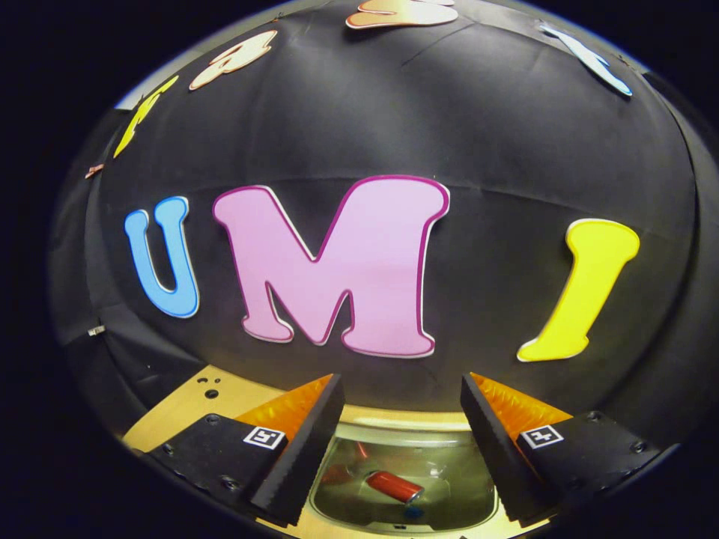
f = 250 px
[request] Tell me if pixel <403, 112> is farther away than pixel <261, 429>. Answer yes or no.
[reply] Yes.
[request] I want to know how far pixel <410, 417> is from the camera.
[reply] Approximately 45.7 centimeters.
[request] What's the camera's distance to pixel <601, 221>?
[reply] Approximately 18.8 centimeters.
